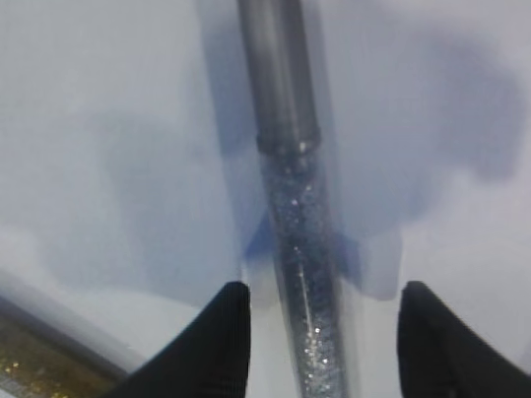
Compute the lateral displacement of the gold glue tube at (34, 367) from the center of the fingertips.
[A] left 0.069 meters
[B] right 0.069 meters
[A] left 0.069 meters
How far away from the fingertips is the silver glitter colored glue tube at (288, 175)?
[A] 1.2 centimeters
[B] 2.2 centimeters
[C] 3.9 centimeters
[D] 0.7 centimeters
[C] 3.9 centimeters
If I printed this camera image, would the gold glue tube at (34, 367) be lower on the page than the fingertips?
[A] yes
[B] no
[A] yes
